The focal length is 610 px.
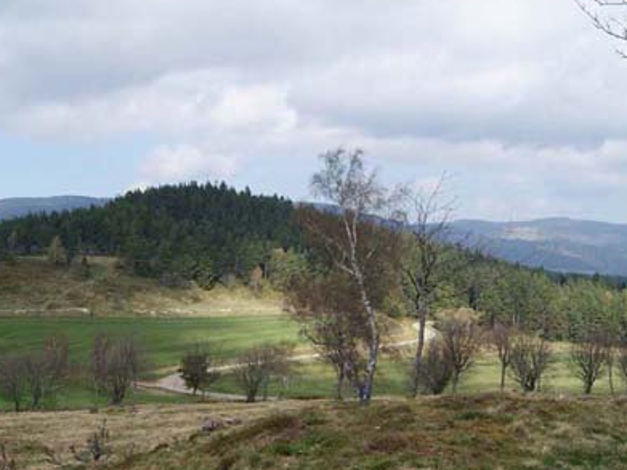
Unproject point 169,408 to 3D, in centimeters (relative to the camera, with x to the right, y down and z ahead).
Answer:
(-1236, 1481, 5190)

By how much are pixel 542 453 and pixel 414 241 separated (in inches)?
589

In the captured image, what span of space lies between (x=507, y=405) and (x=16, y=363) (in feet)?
210

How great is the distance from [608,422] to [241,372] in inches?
2442

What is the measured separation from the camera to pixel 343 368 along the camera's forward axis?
4342 cm

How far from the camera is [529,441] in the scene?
1926 cm

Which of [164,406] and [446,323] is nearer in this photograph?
[164,406]

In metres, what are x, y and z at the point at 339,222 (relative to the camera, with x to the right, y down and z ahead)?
(1.24, -0.63, 30.89)

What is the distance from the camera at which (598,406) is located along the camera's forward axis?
24.7 metres

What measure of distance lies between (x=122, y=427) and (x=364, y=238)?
61.9 feet

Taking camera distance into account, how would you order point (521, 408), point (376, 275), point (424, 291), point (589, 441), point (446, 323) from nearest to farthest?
1. point (589, 441)
2. point (521, 408)
3. point (424, 291)
4. point (376, 275)
5. point (446, 323)

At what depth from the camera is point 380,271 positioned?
121ft

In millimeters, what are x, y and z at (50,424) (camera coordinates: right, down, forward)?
(-17812, 12832, 40594)

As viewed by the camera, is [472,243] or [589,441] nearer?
[589,441]

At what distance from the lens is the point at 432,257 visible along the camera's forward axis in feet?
100

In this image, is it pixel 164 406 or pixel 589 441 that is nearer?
pixel 589 441

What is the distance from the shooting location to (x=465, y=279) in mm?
47280

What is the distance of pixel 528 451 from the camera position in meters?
18.4

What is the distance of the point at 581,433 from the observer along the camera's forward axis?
1995 centimetres

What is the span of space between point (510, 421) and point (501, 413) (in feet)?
4.31

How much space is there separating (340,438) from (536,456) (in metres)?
6.24

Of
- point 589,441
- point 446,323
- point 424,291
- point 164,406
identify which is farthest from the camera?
point 446,323

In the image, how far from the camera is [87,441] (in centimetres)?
2883
